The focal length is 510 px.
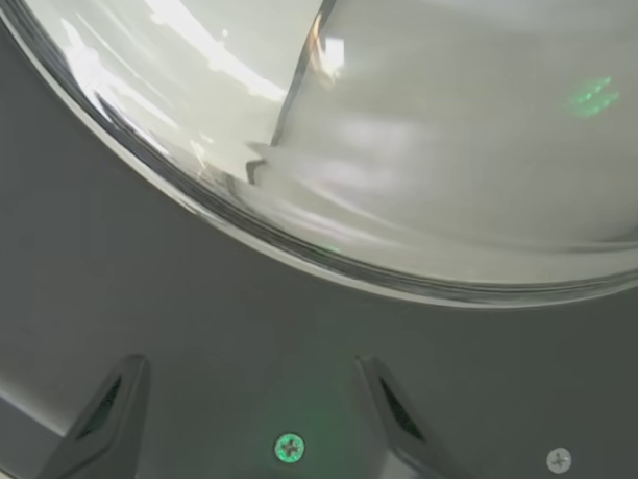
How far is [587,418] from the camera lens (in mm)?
137

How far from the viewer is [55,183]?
11.6 centimetres

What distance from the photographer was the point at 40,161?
0.115 metres

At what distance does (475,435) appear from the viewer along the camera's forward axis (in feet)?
0.444

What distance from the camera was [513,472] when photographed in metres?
0.132

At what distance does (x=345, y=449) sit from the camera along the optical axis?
128 mm

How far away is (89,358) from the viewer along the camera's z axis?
111 mm

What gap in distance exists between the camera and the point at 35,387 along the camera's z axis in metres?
0.104

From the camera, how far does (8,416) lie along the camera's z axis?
101 mm
